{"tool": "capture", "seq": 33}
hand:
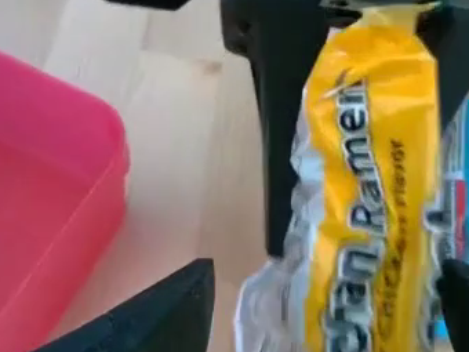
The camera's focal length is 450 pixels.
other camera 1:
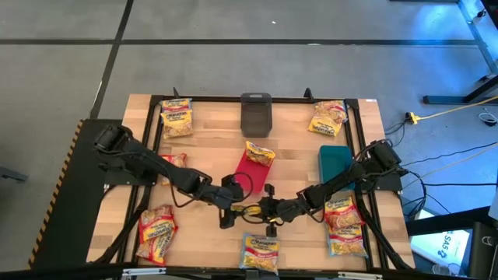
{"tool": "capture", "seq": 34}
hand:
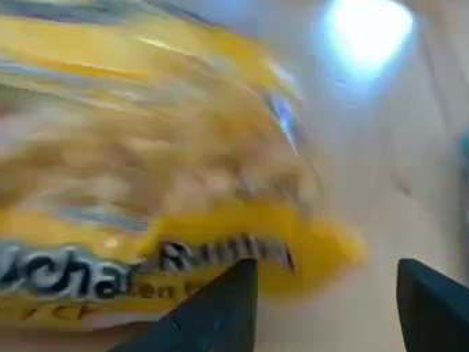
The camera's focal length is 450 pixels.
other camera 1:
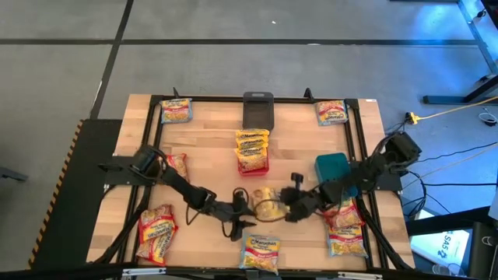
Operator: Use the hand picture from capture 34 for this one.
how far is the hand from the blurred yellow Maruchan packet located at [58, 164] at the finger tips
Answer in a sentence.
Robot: The blurred yellow Maruchan packet located at [58, 164] lies roughly 6.9cm from the fingertips.
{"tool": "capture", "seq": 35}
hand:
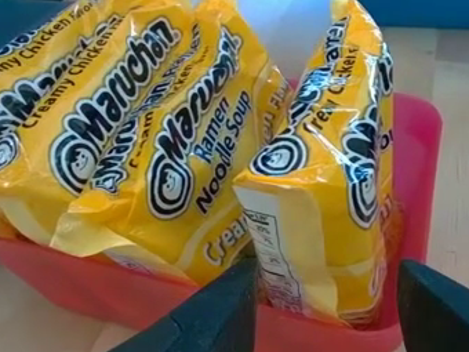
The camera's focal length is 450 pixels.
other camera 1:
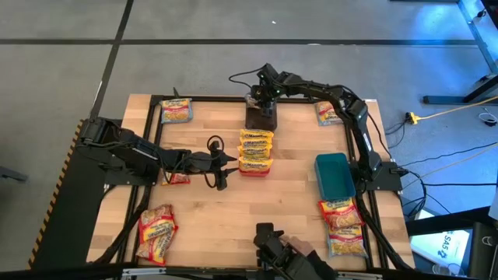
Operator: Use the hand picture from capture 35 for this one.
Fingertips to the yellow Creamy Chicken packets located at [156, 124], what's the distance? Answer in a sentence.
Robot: The distance separating the yellow Creamy Chicken packets located at [156, 124] from the fingertips is 7.8cm.
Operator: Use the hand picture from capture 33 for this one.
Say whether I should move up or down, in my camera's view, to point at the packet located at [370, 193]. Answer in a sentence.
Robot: Going by the hand-eye camera, the hand must shift toward the packet located at [370, 193] up.
